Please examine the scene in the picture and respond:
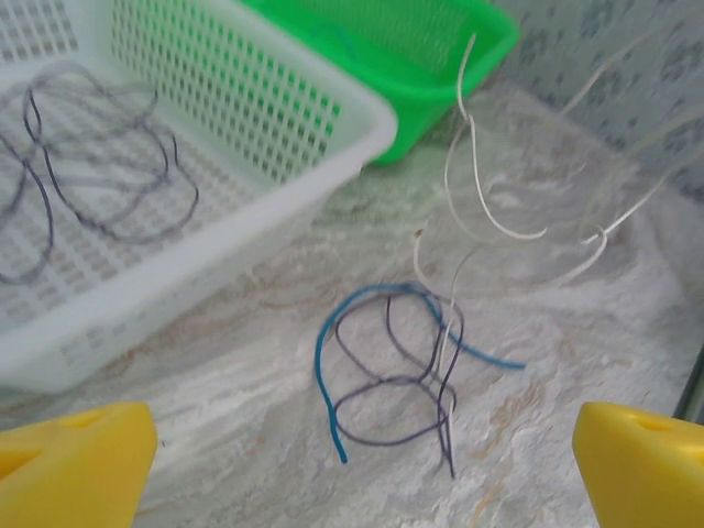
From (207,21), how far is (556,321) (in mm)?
345

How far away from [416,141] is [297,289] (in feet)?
0.64

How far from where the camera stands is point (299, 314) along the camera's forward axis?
0.28 metres

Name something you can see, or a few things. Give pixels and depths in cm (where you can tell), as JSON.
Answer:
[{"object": "green basket", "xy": [458, 53], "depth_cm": 49.0}, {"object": "white basket", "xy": [253, 237], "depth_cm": 18.3}, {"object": "dark purple cable", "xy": [451, 463]}, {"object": "blue cable", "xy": [319, 369]}, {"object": "table", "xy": [220, 396], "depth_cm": 23.8}]

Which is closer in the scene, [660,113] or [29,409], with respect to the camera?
[29,409]

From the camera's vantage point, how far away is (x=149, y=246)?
0.919ft

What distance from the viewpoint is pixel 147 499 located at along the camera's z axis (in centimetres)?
20.0

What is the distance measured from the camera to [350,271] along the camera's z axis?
316 mm

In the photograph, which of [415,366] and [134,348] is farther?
[415,366]

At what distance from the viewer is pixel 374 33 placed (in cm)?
52.7

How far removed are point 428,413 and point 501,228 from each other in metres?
0.20

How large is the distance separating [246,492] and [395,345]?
12.3cm

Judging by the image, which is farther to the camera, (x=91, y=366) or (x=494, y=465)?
(x=494, y=465)

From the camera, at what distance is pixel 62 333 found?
5.32 inches

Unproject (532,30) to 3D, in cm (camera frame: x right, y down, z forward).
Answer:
(24.9, -33.2, 60.6)

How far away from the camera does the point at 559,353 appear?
31.1 centimetres

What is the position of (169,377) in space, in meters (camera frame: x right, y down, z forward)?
(-0.104, 0.063, 0.237)

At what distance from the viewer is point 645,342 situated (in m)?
0.34
